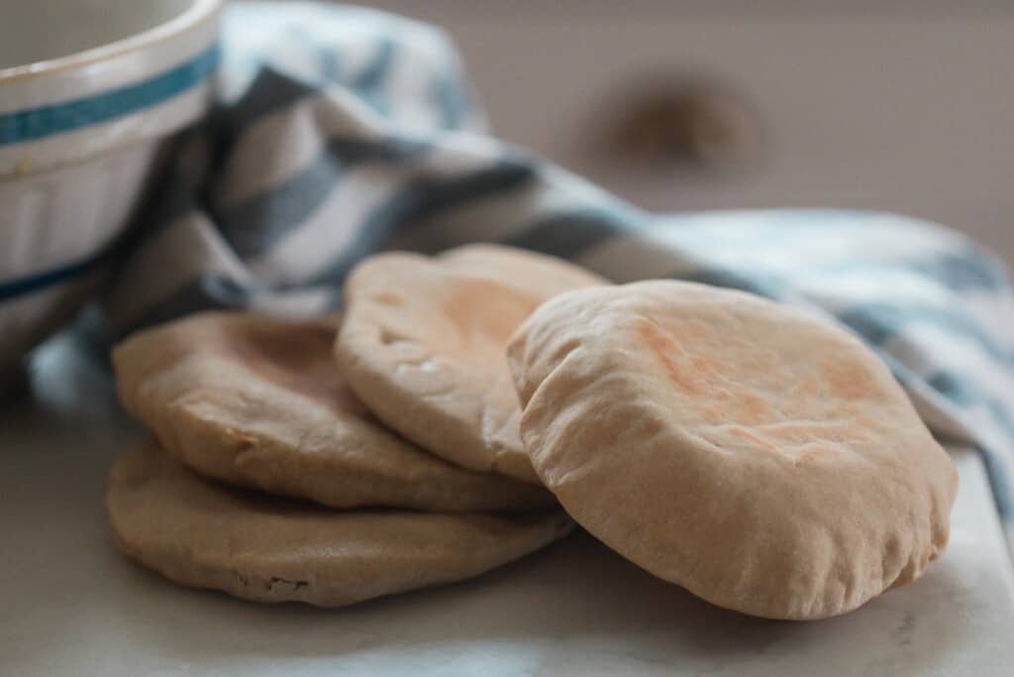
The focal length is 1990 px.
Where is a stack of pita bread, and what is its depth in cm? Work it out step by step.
Location: (526, 439)
Endpoints: (125, 403), (946, 458)
Span in the image = sqrt((946 - 125)^2 + (458 - 403)^2) = 823 px
Physical span ≈ 26.2 cm
Distance from the camera = focal length * physical span / span in the image = 1990 * 26.2 / 823 = 63.4 cm
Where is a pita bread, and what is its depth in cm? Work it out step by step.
Location: (300, 538)
Endpoints: (110, 517), (563, 534)
Span in the image = sqrt((563 - 110)^2 + (534 - 517)^2) = 453 px
Physical span ≈ 14.4 cm
Distance from the camera = focal length * physical span / span in the image = 1990 * 14.4 / 453 = 63.3 cm
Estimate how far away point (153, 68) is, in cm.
70.4
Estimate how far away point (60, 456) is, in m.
0.73
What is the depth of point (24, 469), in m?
0.72
